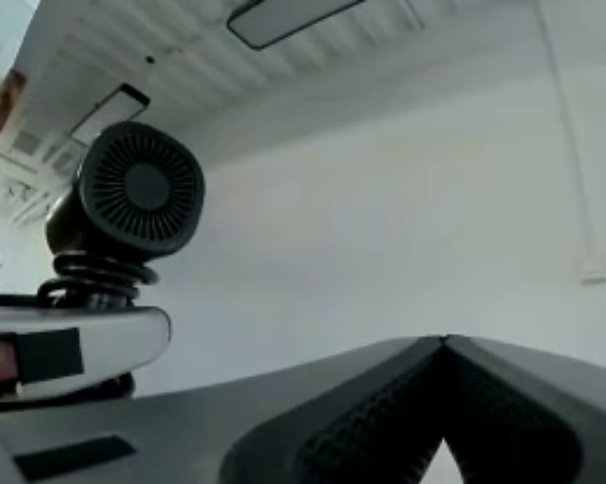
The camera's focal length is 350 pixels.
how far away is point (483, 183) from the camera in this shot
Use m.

Approx. 1.03 meters

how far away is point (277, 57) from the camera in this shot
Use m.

Approx. 1.91 meters

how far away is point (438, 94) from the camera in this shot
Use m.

Approx. 1.25 meters

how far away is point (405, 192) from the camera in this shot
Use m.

Approx. 1.25 meters

